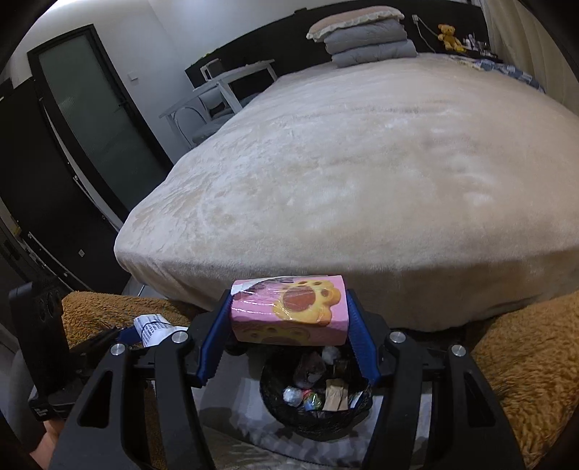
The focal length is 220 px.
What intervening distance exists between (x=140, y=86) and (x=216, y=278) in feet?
6.689

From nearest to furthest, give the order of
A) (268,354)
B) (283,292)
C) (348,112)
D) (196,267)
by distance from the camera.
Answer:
(283,292), (196,267), (348,112), (268,354)

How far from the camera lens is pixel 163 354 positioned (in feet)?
0.206

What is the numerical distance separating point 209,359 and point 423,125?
363mm

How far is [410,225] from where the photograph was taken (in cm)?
18.1

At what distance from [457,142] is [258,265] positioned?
29.9 centimetres

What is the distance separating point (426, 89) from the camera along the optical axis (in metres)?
0.344

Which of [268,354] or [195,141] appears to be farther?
[195,141]

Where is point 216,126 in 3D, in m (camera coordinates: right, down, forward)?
(-0.496, -0.802, 1.365)

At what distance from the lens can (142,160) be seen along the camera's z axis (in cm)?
141.4

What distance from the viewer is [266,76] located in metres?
1.644

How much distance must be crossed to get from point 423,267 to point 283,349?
41.8cm

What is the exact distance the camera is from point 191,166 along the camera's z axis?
507mm

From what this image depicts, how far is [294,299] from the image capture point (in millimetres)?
108

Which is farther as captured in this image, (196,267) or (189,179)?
(189,179)

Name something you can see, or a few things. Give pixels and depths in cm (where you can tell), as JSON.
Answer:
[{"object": "white table", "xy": [228, 96], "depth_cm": 104.0}, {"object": "dark door", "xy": [90, 108]}]

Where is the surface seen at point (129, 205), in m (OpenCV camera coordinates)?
(-1.163, -0.259, 1.327)

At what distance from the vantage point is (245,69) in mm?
1138
